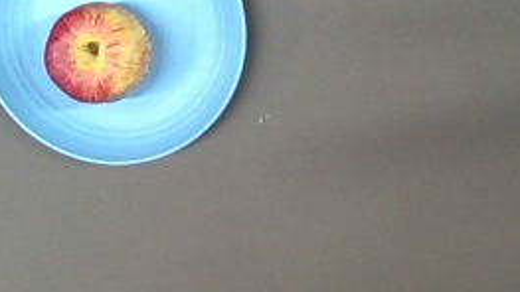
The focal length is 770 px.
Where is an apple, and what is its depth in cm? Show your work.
Location: (99, 44)
Opposite edges: (46, 52), (151, 52)
Size in the image = 151 - 46 = 105 px
Physical size ~ 7.1 cm
Distance = focal length * physical size / size in the image = 770 * 7.1 / 105 = 52.1 cm
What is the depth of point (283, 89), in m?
0.60
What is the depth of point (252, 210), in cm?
61.8
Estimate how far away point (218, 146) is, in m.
0.61
